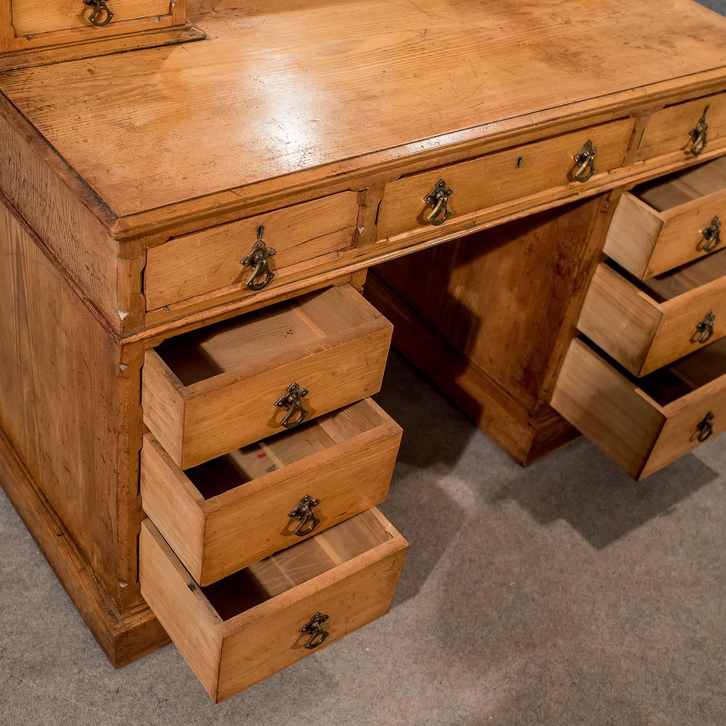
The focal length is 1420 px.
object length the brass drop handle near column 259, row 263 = 0.09 m
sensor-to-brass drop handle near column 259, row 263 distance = 2.03 m
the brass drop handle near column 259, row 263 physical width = 0.04 m
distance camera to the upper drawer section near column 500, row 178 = 2.27 m
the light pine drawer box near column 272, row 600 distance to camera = 2.10 m
